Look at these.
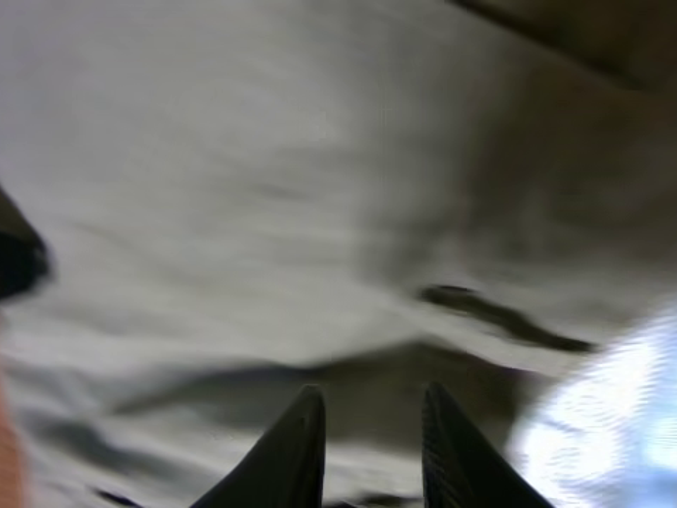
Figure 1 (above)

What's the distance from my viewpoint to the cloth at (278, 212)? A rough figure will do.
It's roughly 16 cm from the lens.
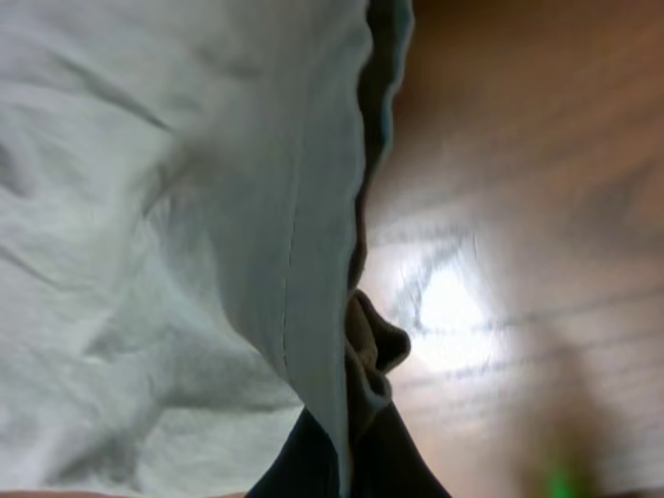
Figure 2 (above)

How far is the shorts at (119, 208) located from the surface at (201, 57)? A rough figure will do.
Around 9 cm.
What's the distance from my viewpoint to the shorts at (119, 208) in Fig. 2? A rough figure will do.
Looks like 23 cm.
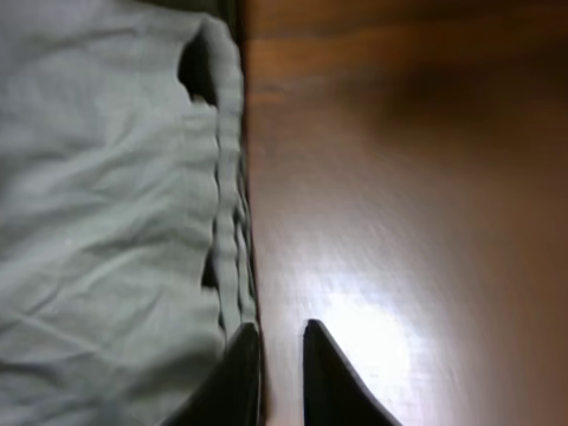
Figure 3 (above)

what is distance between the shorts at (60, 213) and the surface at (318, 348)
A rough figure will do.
About 17 cm, straight-line.
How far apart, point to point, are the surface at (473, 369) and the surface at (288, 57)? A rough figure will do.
It comes to 15 cm.
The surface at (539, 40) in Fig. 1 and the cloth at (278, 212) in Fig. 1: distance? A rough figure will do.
About 10 cm, straight-line.
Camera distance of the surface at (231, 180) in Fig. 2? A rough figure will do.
Roughly 21 cm from the viewpoint.
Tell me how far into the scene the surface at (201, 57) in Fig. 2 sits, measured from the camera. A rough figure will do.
Maybe 19 cm.
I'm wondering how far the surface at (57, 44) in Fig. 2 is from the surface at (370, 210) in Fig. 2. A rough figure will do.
I get 16 cm.
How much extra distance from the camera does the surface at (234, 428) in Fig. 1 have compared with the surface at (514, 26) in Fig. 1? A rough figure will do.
Roughly 9 cm farther from the camera.
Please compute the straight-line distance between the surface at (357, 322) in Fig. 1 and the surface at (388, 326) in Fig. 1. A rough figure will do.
Approximately 1 cm.
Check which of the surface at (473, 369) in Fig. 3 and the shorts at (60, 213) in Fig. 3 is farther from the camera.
The shorts at (60, 213) in Fig. 3 lies farther out.
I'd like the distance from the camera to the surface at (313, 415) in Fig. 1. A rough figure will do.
The surface at (313, 415) in Fig. 1 sits about 8 cm away.
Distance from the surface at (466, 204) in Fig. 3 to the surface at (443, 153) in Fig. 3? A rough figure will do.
They're about 2 cm apart.
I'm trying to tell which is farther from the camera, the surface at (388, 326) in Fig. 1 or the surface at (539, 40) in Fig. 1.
I think the surface at (388, 326) in Fig. 1.
